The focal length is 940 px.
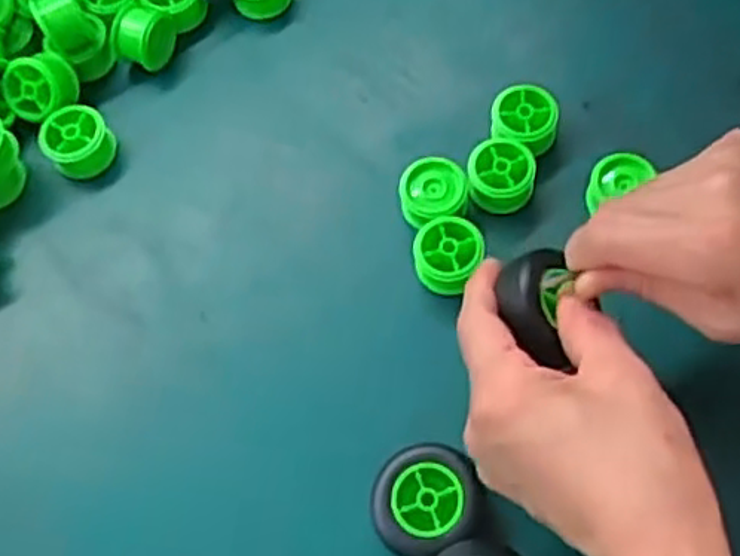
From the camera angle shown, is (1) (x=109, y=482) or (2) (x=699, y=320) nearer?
(2) (x=699, y=320)

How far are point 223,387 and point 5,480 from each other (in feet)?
0.359

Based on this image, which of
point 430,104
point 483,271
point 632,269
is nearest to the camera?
point 632,269

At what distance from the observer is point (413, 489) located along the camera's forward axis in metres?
0.416

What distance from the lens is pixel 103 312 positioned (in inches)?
18.78

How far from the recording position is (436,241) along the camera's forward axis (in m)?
0.457

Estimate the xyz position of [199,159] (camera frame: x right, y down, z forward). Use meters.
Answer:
(-0.088, -0.062, 0.496)

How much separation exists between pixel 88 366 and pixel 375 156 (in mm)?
177

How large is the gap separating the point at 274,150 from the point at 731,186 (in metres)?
0.249

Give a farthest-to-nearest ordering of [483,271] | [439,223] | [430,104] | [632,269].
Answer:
[430,104], [439,223], [483,271], [632,269]

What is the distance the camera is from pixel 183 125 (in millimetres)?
506

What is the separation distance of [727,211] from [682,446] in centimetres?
8.6

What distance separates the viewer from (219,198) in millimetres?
492

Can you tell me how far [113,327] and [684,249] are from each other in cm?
27.9

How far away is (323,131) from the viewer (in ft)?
1.656

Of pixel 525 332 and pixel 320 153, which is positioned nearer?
pixel 525 332

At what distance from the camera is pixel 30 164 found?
515mm

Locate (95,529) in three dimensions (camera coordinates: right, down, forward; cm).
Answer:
(-12.7, 11.7, 45.9)

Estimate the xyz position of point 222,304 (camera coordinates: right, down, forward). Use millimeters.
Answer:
(-73, 13, 478)

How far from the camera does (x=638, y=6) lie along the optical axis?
0.502 meters

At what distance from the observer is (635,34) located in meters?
0.496

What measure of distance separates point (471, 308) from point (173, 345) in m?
0.169

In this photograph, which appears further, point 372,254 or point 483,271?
point 372,254
